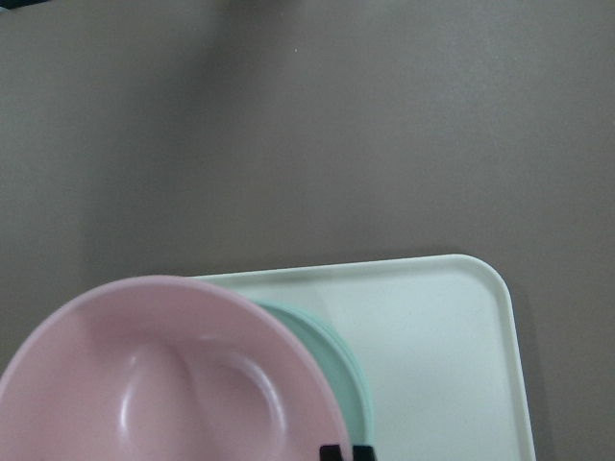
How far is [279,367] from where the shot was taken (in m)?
0.232

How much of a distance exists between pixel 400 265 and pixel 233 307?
145 mm

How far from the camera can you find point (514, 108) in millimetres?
332

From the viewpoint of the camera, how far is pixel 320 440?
209 millimetres

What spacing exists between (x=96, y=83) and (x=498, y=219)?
35.4 centimetres

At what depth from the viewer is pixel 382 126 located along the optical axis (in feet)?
1.132

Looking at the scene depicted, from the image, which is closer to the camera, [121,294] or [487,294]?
[121,294]

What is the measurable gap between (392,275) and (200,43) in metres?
0.256

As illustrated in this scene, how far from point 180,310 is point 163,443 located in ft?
0.233

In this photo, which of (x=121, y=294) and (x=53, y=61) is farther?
(x=53, y=61)

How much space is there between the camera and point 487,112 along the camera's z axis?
335mm

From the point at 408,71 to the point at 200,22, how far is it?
0.186 m

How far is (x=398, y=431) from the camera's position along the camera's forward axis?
0.986 feet

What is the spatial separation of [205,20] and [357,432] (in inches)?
13.90

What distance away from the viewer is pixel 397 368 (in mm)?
308

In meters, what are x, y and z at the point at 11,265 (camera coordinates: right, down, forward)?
(-0.249, 0.031, 0.371)

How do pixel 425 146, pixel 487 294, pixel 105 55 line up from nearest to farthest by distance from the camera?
pixel 487 294
pixel 425 146
pixel 105 55

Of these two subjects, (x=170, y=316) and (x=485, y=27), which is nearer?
(x=170, y=316)

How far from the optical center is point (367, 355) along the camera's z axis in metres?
0.313

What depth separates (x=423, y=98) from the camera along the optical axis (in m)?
0.344

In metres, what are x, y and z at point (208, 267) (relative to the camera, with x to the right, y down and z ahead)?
(-0.078, 0.030, 0.345)

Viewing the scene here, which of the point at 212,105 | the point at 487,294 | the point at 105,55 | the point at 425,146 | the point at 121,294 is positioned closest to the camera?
the point at 121,294

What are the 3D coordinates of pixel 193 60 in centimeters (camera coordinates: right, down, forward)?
(-9.9, -14.5, 38.2)
